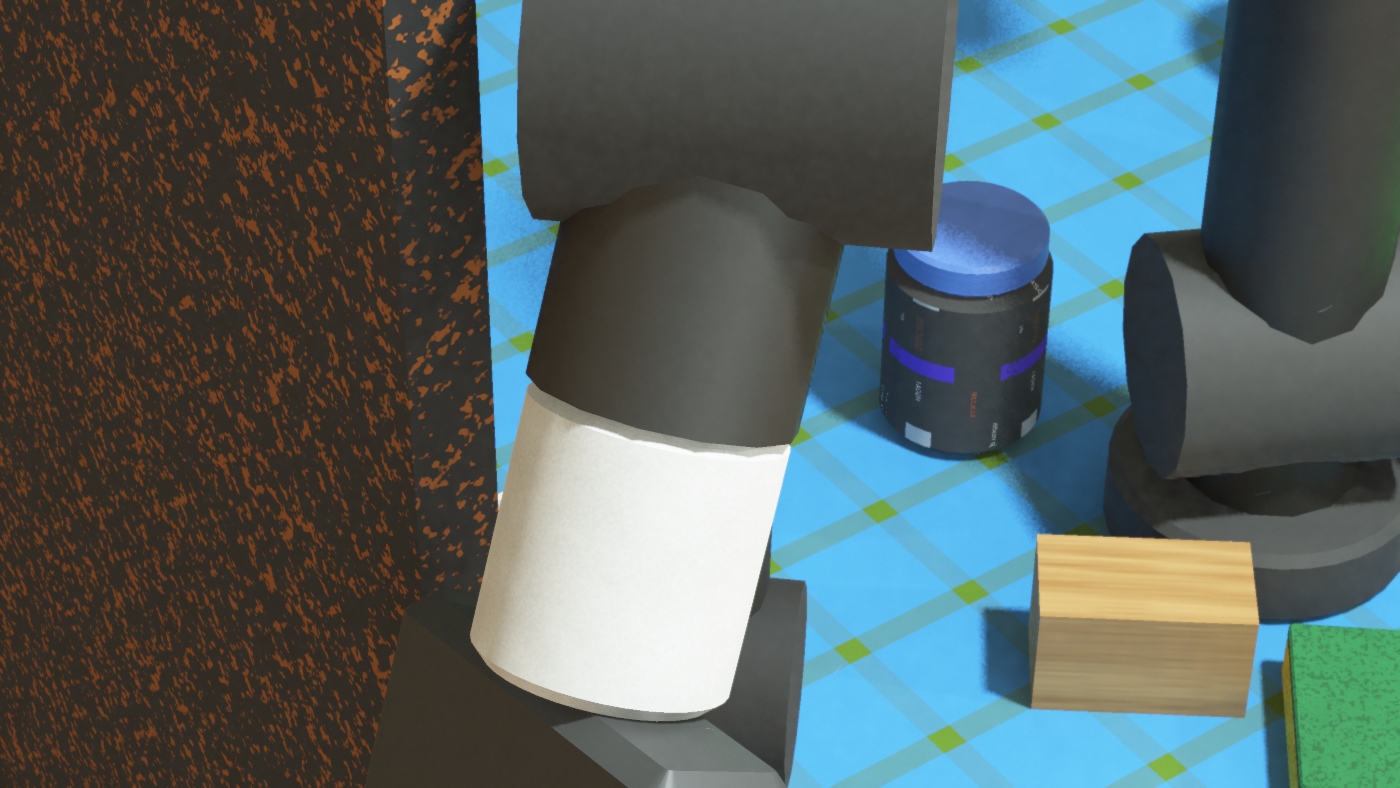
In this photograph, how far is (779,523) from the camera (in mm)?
1366

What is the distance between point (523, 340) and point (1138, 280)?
0.290 meters

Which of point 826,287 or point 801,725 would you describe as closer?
point 826,287

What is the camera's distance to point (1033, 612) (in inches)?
50.82

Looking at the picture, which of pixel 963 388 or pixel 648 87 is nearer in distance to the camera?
pixel 648 87

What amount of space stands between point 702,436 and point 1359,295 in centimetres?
69.1

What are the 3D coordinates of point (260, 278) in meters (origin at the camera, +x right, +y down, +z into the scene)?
(-0.096, -0.025, 0.719)

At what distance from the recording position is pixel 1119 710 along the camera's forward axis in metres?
1.281

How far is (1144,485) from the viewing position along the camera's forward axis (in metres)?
1.333

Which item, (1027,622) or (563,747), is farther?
(1027,622)

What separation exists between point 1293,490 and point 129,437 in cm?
60.6

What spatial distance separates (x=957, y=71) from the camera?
1.625 m

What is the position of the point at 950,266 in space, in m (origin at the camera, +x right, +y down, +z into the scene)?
(0.101, -0.052, 1.337)

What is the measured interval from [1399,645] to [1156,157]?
1.198ft

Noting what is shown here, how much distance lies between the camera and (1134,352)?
1.334 metres

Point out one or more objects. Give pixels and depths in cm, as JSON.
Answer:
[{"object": "block", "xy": [1142, 626], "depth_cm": 125.2}]

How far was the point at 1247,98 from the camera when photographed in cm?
121.3

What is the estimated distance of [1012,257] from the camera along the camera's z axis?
4.400 feet
